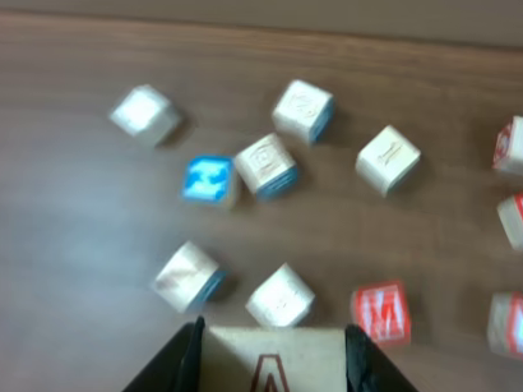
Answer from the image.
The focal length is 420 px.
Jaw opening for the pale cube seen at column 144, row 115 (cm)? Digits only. 4.1
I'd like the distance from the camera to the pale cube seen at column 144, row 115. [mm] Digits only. 317
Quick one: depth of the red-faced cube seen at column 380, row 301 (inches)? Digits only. 10.2
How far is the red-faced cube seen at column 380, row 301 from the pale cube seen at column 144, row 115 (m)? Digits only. 0.217
